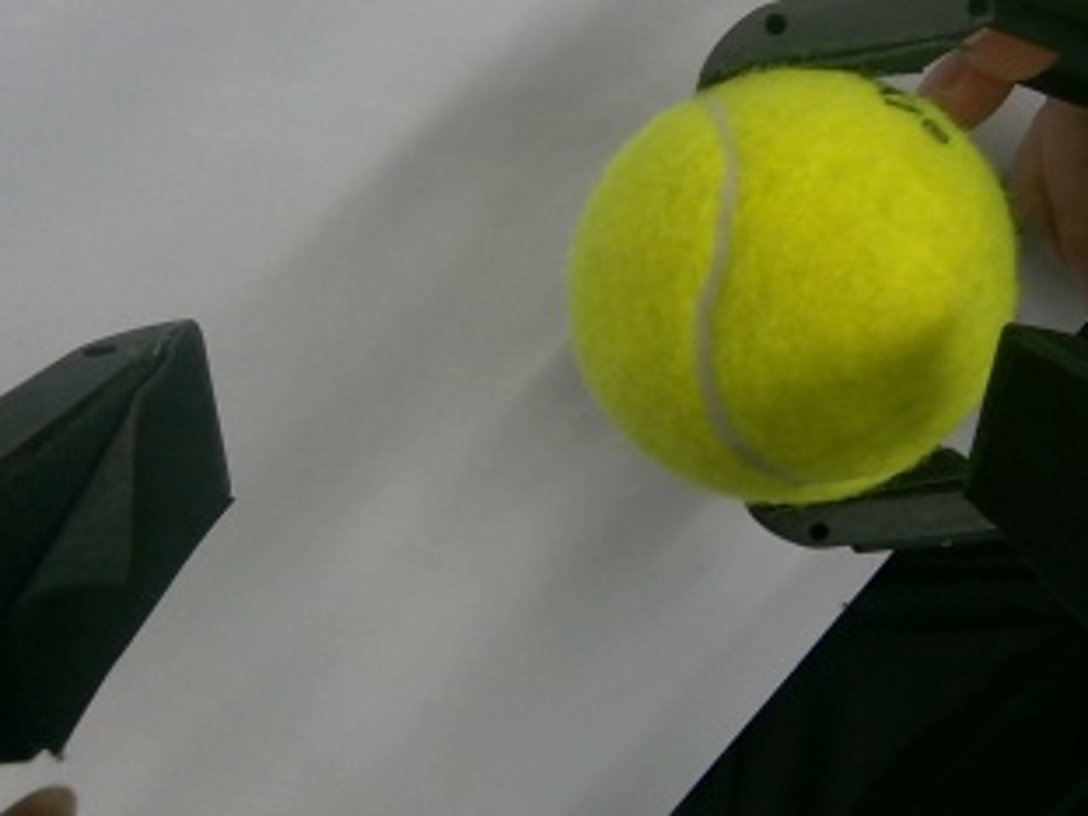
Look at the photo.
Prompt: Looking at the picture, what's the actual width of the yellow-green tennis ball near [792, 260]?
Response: 6.2 cm

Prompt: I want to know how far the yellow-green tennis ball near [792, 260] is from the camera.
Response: 9.5 cm

